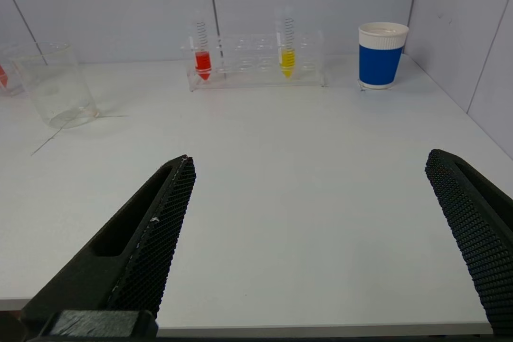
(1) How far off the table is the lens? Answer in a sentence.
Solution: The camera is 0.214 m above the table.
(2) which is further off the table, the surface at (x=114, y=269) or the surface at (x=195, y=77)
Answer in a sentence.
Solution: Of the surface at (x=114, y=269) and the surface at (x=195, y=77), the surface at (x=114, y=269) is higher.
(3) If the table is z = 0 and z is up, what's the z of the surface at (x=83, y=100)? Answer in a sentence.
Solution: Measured up from the table, the surface at (x=83, y=100) is at 0.028 m.
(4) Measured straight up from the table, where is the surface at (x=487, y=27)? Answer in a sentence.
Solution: The surface at (x=487, y=27) is 0.112 m above the table.
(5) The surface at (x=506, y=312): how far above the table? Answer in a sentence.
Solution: Measured up from the table, the surface at (x=506, y=312) is at 0.138 m.
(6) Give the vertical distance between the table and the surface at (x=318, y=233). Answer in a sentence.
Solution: Measured up from the table, the surface at (x=318, y=233) is at 0.000 m.
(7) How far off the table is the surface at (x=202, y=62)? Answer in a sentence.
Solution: Measured up from the table, the surface at (x=202, y=62) is at 0.042 m.
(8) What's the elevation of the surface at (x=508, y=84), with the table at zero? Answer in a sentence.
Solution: The surface at (x=508, y=84) is 0.068 m above the table.
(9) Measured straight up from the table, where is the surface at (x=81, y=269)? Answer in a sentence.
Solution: Measured up from the table, the surface at (x=81, y=269) is at 0.154 m.
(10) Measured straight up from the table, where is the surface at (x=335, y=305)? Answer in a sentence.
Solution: Relative to the table, the height of the surface at (x=335, y=305) is 0.000 m.
